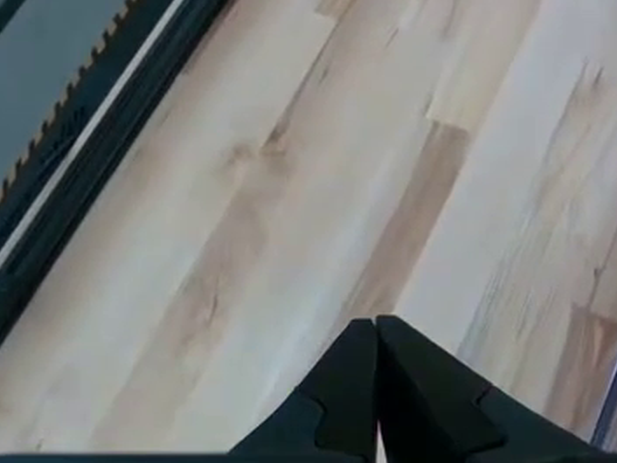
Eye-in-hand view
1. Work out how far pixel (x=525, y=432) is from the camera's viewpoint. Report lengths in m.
0.061
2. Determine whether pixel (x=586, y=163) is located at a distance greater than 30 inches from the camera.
no
